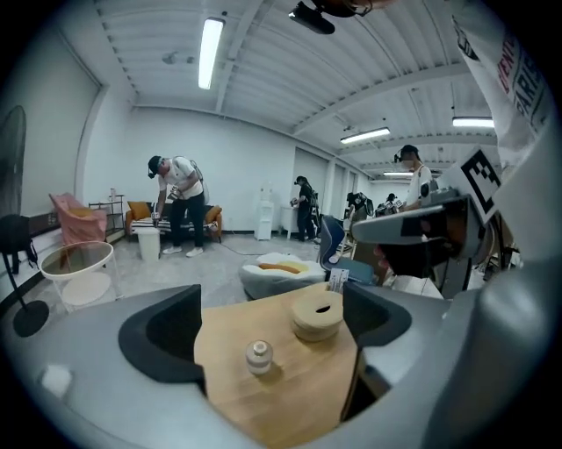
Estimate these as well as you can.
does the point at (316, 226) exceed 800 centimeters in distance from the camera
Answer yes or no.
no
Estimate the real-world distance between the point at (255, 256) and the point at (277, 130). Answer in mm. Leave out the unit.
3105
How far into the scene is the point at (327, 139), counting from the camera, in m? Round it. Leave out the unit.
3.54
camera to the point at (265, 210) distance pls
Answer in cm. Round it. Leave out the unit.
290
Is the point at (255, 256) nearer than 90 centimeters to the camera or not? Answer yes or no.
no
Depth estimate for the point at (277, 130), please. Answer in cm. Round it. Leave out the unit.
301
